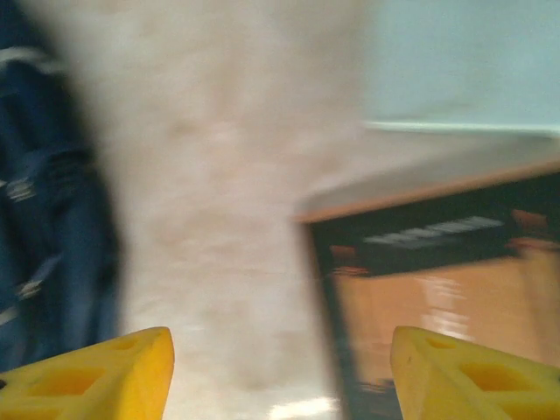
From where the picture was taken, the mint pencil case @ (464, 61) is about 157 millimeters away.
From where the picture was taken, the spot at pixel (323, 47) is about 209 millimeters away.
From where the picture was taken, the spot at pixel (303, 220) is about 209 millimeters away.
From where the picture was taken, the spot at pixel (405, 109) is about 169 millimeters away.
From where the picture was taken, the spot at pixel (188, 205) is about 258 millimeters away.
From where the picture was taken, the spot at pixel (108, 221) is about 281 millimeters away.
